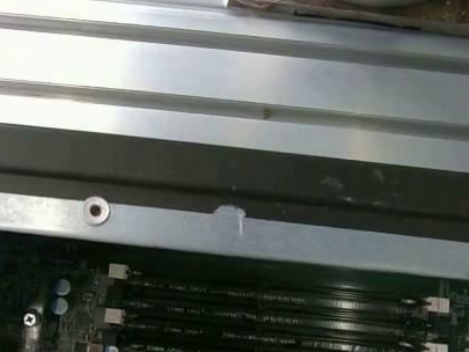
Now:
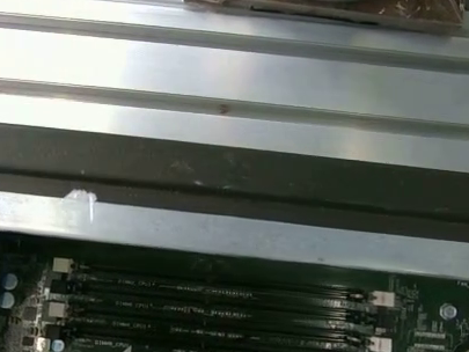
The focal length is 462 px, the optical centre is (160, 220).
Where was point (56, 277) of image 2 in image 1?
[110, 283]
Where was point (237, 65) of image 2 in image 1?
[280, 69]
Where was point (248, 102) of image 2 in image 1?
[292, 107]
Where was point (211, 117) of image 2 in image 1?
[255, 122]
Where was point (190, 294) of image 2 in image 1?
[242, 300]
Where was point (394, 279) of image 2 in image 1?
[444, 285]
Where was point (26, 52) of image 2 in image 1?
[69, 57]
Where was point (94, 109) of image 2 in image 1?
[138, 114]
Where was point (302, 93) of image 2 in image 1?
[346, 98]
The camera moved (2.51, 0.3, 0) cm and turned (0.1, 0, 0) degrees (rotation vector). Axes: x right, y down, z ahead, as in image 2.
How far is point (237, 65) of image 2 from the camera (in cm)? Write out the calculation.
In image 1: (280, 69)
Lens distortion: small
With the camera's turn undone = (280, 69) rotated by (-0.1, 0, 0) degrees = (280, 70)
Disparity in x = 280 - 237 = 43 px
Pixels from centre = 280 - 160 = 120 px
Depth = (focal length · move right - pixels from centre · move ahead) / disparity = (462 · 2.51 - 120 · 0) / 43 = (1159.62 - 0) / 43 = 1159.62 / 43 = 27.0 cm
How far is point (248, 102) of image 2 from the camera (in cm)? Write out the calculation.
In image 1: (292, 107)
Lens distortion: small
With the camera's turn undone = (292, 107) rotated by (-0.1, 0, 0) degrees = (292, 108)
Disparity in x = 292 - 248 = 44 px
Pixels from centre = 292 - 160 = 132 px
Depth = (focal length · move right - pixels from centre · move ahead) / disparity = (462 · 2.51 - 132 · 0) / 44 = (1159.62 - 0) / 44 = 1159.62 / 44 = 26.4 cm
